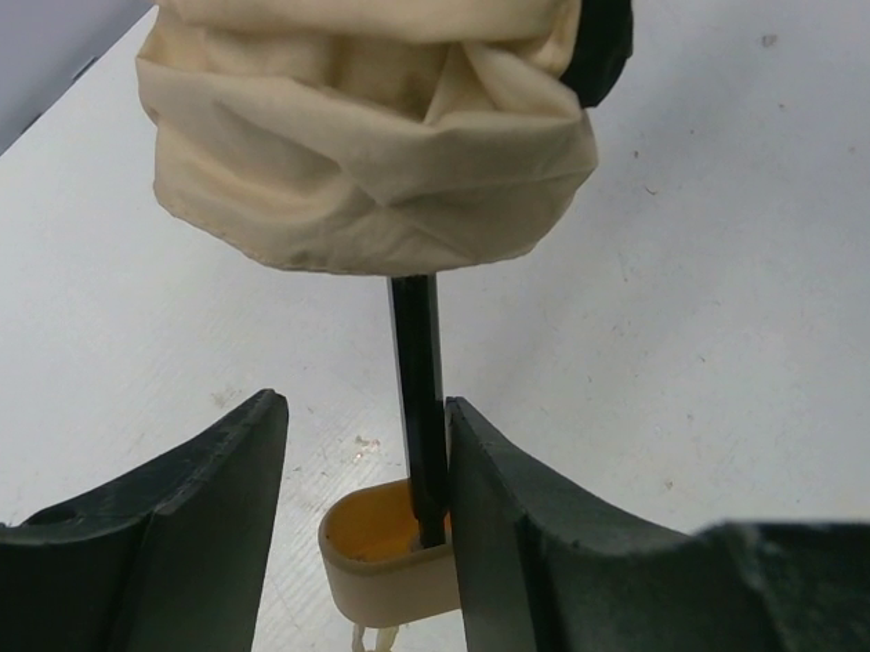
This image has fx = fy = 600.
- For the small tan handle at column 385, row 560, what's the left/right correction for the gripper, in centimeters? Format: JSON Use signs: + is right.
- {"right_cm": 0.6}
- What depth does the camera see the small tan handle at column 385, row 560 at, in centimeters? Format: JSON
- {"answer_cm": 13.8}
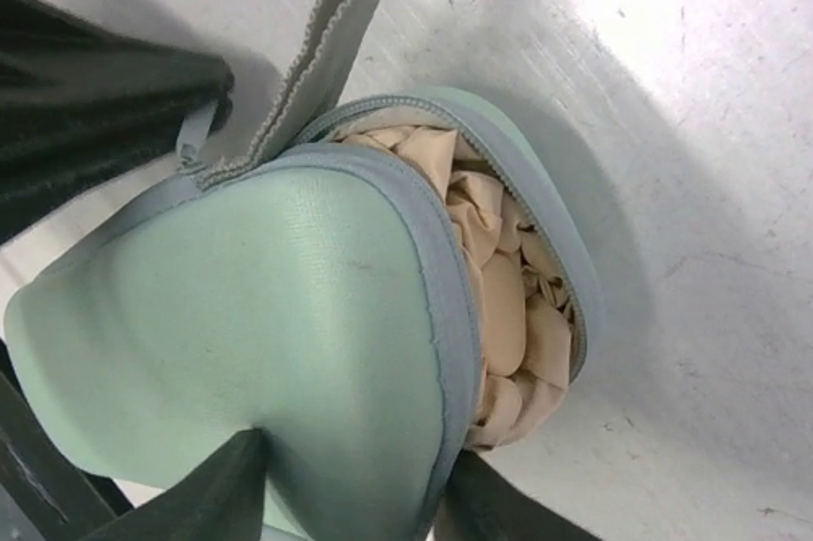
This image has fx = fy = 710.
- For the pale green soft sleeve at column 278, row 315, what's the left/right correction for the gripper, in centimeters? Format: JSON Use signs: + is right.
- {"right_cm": -1.1}
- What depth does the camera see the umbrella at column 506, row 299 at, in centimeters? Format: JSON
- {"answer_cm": 12.7}
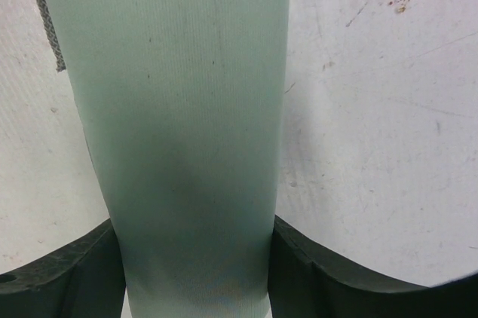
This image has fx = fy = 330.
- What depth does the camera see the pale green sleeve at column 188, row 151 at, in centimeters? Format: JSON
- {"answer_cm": 9.4}
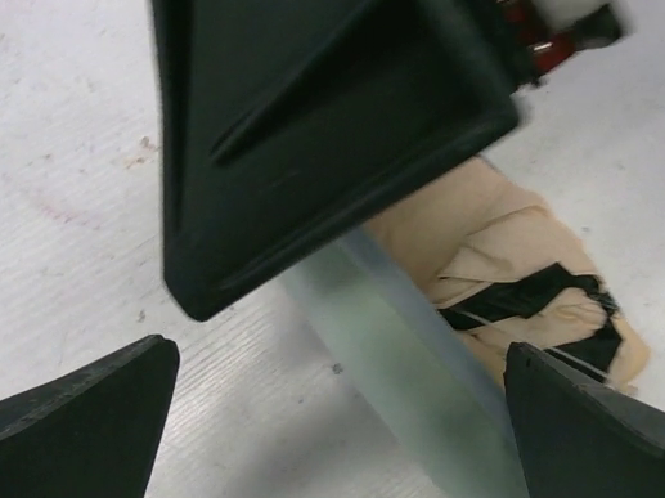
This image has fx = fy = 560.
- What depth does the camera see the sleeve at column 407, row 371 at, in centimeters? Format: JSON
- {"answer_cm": 15.4}
